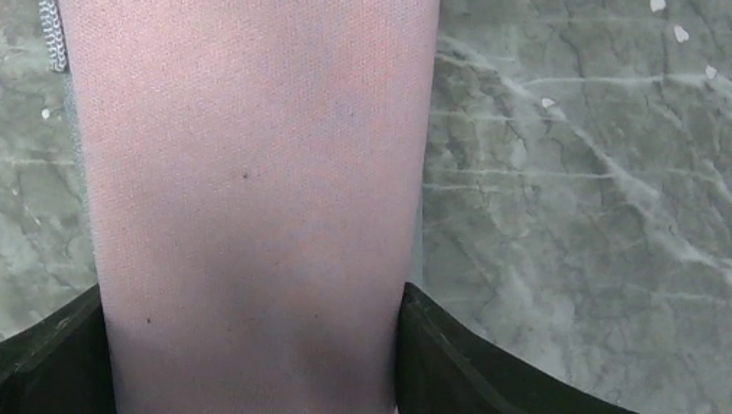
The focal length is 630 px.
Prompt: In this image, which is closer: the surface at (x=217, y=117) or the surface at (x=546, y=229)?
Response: surface at (x=217, y=117)

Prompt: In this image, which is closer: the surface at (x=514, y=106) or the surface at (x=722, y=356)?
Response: surface at (x=514, y=106)

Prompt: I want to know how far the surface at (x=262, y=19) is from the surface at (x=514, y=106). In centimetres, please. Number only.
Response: 9.0

